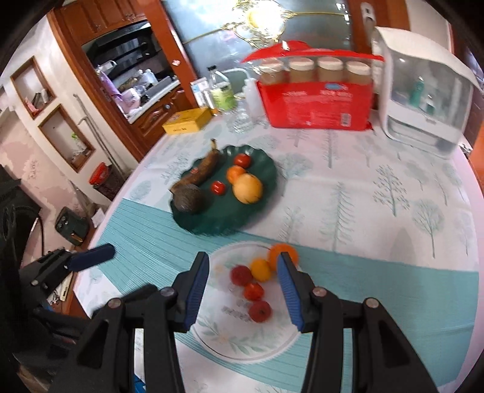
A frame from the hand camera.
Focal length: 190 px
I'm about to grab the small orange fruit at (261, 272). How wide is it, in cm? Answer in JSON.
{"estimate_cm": 2.7}
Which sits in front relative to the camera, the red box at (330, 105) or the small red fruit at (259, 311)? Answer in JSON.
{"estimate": "small red fruit"}
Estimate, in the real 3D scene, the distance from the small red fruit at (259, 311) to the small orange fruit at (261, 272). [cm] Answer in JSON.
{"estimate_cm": 5.8}
